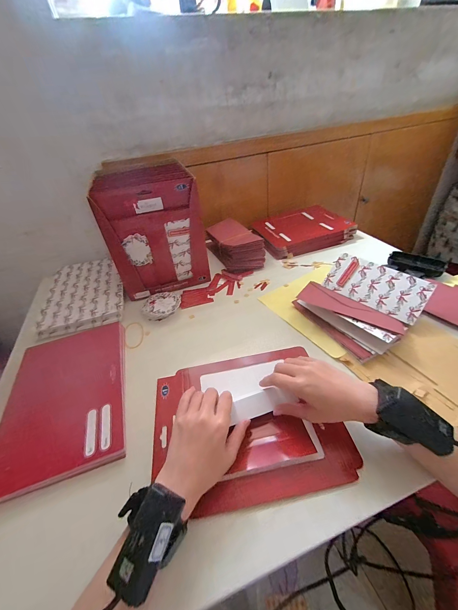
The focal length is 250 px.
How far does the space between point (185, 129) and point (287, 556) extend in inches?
33.95

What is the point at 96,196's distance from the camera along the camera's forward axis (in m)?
0.451

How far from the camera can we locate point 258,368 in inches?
16.27

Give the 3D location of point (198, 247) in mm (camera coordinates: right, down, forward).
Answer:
(-70, -131, 569)

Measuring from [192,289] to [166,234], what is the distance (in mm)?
147

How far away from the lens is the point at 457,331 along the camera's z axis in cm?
43.3

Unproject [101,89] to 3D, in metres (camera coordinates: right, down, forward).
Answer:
(-0.293, -0.496, 0.571)

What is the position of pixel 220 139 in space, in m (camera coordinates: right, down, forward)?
(-0.025, -0.462, 0.695)

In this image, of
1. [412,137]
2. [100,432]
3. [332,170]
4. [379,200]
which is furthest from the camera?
[379,200]

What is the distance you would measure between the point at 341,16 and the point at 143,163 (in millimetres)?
628

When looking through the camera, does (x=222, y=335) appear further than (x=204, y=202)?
No

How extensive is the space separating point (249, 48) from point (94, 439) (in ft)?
2.895

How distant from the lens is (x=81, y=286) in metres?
0.610

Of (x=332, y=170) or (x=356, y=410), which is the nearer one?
(x=356, y=410)

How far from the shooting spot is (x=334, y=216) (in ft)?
2.545

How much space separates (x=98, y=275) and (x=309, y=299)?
53.0cm

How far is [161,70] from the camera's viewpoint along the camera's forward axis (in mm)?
584

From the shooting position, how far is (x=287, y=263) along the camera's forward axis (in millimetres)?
669

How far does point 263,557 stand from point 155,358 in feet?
1.046

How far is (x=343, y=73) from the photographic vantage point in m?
0.701

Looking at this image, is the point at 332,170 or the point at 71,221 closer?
the point at 71,221

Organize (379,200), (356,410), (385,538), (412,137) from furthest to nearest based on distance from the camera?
(379,200) → (412,137) → (385,538) → (356,410)

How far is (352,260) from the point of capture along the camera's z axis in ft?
1.683
